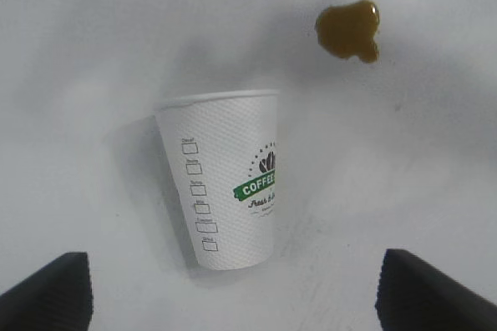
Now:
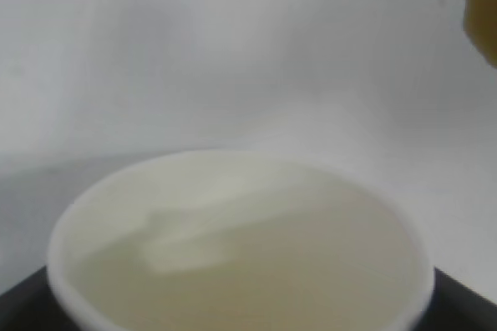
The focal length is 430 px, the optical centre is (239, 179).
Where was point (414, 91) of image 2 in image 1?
[297, 64]
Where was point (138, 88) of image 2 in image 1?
[186, 73]
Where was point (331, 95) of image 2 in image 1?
[264, 69]
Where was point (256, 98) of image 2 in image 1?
[234, 73]
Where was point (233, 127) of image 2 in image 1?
[225, 86]
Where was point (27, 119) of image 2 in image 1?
[140, 89]
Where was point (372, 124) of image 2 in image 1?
[283, 80]
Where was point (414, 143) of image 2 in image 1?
[302, 86]
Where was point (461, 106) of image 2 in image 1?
[317, 68]
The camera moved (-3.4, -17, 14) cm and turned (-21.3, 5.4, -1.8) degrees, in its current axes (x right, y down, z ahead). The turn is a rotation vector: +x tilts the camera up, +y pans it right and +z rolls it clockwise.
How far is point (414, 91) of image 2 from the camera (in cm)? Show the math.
Match in image 1: (297, 64)
Lens distortion: small
Without the rotation = (297, 64) rotated by (21.3, -5.4, 1.8) degrees = (270, -133)
Parallax in y = -133 − 91 = -224 px
Pixels from centre = -133 − 179 = -312 px
Depth = (focal length × move down − pixels from centre × move ahead) / parallax = (430 × (-17) − (-312) × 14) / (-224) = (-7310 − (-4368)) / (-224) = -2942 / (-224) = 13.1 cm
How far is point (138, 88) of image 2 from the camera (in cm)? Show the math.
Match in image 1: (186, 73)
Lens distortion: small
Without the rotation = (186, 73) rotated by (21.3, -5.4, 1.8) degrees = (136, -131)
Parallax in y = -131 − 88 = -219 px
Pixels from centre = -131 − 179 = -310 px
Depth = (focal length × move down − pixels from centre × move ahead) / parallax = (430 × (-17) − (-310) × 14) / (-219) = (-7310 − (-4340)) / (-219) = -2970 / (-219) = 13.6 cm
